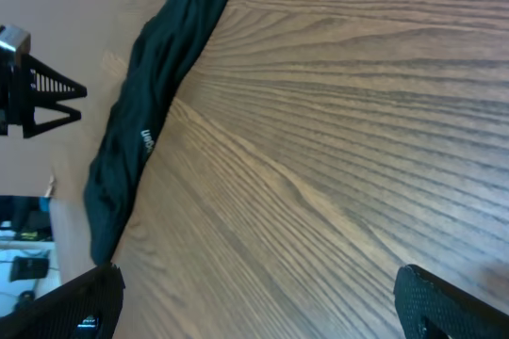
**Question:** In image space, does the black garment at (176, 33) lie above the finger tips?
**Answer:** yes

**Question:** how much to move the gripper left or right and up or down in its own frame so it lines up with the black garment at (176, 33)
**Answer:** 10.7 cm to the left; 6.7 cm up

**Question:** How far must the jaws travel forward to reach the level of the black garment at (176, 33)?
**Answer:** 35.1 cm

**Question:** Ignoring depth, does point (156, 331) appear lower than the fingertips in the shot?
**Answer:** yes

